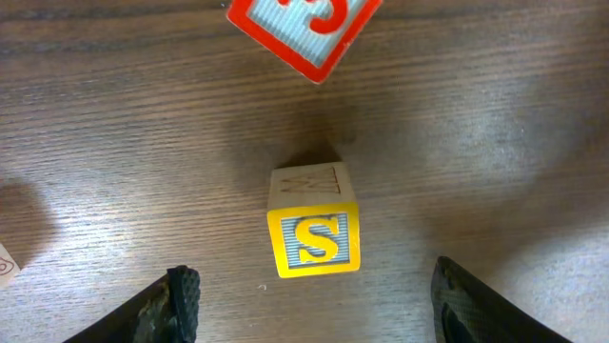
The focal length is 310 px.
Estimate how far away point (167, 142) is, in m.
0.12
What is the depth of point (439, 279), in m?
0.09
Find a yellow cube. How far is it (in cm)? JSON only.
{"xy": [314, 212], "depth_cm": 10.1}
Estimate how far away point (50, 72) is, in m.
0.11
